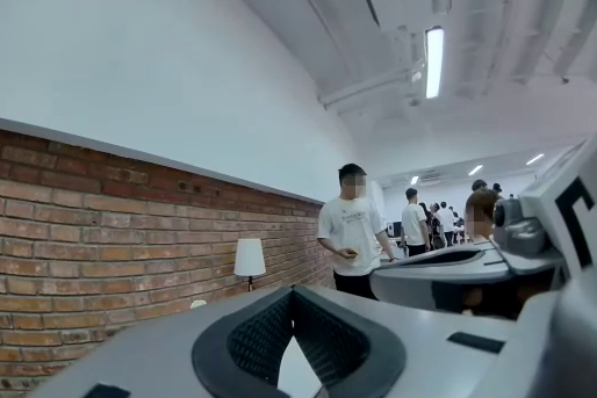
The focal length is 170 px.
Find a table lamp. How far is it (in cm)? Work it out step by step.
Pixel: (250, 258)
Edge pixels: (235, 264), (265, 264)
Apparent span = 265 - 235 = 30 px
Physical span ≈ 14.5 cm
Distance from the camera = focal length × physical span / apparent span = 170 × 14.5 / 30 = 82.2 cm
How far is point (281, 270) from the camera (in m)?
1.214
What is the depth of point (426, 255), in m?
0.123
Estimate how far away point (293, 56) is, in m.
1.617
